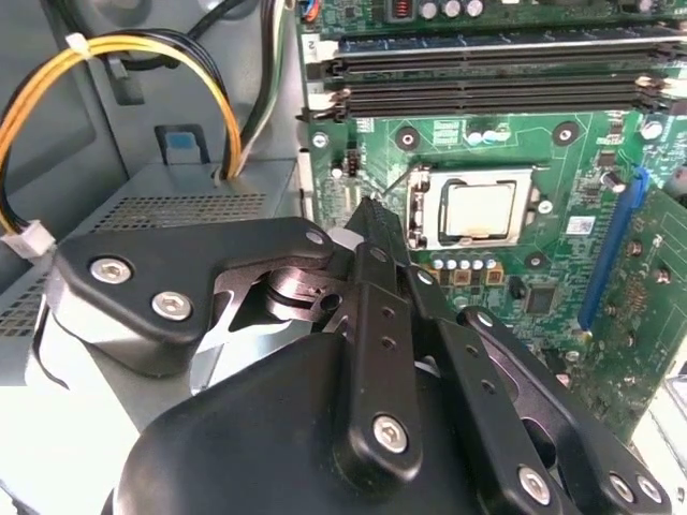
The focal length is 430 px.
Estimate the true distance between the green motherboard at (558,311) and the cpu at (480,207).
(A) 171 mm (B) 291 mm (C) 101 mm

C

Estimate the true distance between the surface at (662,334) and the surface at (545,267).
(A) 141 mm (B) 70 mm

B

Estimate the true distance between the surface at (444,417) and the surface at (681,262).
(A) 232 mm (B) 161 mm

B

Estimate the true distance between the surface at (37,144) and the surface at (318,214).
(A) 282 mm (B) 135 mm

B

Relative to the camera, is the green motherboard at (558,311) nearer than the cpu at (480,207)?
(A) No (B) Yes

A

